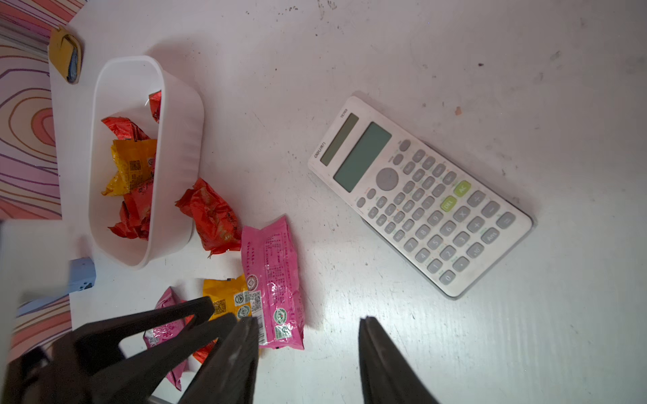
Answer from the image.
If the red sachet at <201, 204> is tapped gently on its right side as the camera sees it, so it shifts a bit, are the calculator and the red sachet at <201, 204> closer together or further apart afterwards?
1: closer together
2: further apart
2
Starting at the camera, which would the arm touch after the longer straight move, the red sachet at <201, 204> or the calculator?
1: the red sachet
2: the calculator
1
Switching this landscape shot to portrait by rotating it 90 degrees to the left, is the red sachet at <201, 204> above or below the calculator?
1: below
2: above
1
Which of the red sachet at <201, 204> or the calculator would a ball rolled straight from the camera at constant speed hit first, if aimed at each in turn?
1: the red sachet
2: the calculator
2
